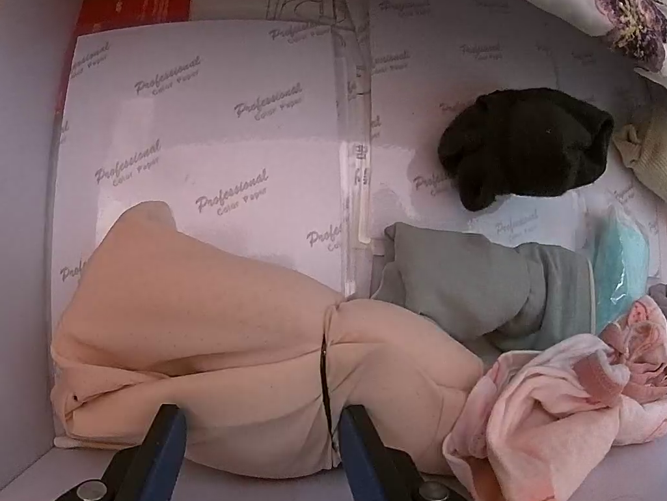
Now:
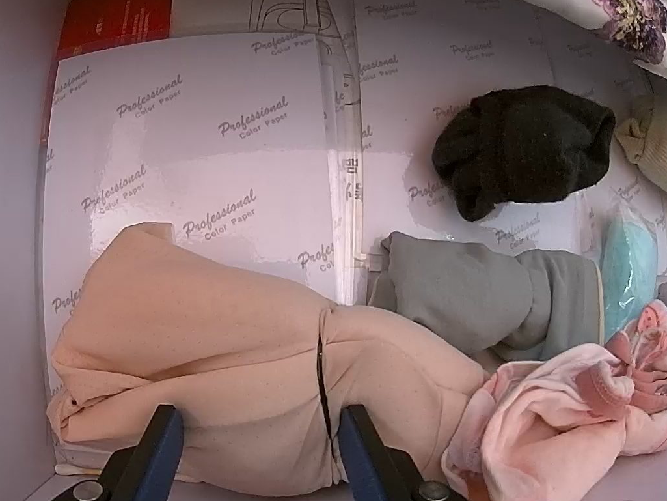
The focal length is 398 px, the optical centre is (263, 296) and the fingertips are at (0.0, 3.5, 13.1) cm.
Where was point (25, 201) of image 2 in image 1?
[38, 170]
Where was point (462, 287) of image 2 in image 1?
[465, 274]
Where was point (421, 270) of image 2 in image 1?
[425, 256]
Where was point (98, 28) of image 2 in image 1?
[118, 7]
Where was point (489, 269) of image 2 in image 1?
[489, 258]
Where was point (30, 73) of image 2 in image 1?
[49, 46]
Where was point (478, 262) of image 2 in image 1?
[480, 252]
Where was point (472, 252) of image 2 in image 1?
[473, 242]
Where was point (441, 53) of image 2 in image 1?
[451, 52]
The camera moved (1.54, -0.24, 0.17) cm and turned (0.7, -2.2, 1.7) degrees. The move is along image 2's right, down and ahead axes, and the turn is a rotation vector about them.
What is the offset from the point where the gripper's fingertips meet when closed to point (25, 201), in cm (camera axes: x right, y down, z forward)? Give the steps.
In image 1: (38, 170)
Lens distortion: too large to triangulate
Depth by eye: about 15.3 cm
Right of the camera: about -10.7 cm
Down from the camera: about -4.3 cm
Offset = (right, down, depth) - fingertips = (-10.7, -4.3, 15.3) - (0.0, 3.5, 13.1) = (-10.7, -7.8, 2.2) cm
Would closing now pinch that exact spot? no
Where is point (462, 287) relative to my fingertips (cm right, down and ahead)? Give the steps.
In image 1: (465, 274)
Lens distortion: too large to triangulate
Depth by eye: about 13.8 cm
Right of the camera: about 7.6 cm
Down from the camera: about -0.3 cm
Offset = (right, down, depth) - fingertips = (7.6, -0.3, 13.8) - (0.0, 3.5, 13.1) = (7.6, -3.8, 0.7) cm
Would closing now pinch that exact spot? no
